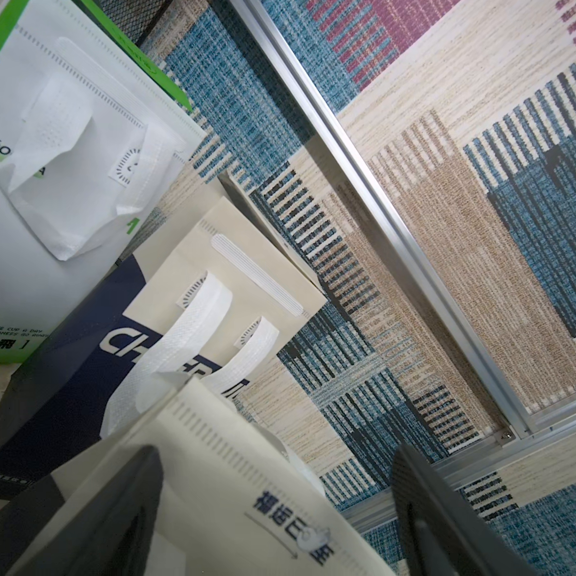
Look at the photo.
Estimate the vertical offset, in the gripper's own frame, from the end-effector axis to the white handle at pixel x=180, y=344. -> The gripper should go 2.5 cm down.
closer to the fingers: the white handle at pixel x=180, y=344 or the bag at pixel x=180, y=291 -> Nearer: the white handle
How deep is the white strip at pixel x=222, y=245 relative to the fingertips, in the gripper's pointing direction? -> 13.0 cm from the fingertips.
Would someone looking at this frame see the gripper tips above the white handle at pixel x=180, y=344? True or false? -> False.
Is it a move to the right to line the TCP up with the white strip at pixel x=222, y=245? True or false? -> false
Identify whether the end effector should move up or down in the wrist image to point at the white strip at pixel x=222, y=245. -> Up, as the camera sees it.
